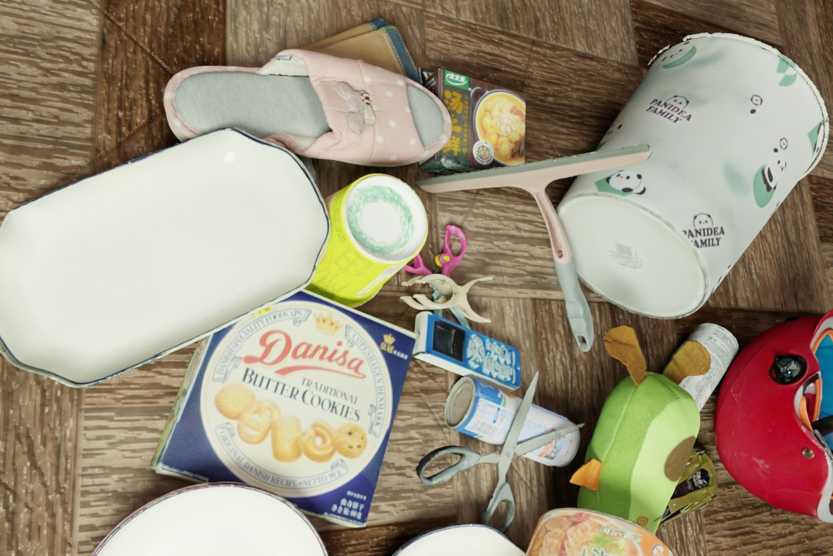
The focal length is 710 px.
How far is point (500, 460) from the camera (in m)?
0.673
